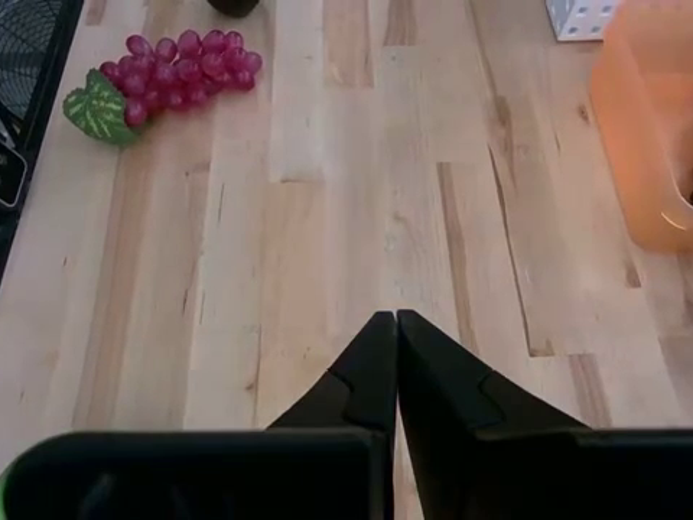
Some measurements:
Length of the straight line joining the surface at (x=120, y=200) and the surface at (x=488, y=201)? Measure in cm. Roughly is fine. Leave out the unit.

28

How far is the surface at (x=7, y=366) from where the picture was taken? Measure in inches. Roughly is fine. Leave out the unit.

12

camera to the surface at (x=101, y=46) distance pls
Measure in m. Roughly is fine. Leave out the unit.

0.43

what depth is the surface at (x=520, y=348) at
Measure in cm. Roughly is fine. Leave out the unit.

31

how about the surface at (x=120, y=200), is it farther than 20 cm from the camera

yes

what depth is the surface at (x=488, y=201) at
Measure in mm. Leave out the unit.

352

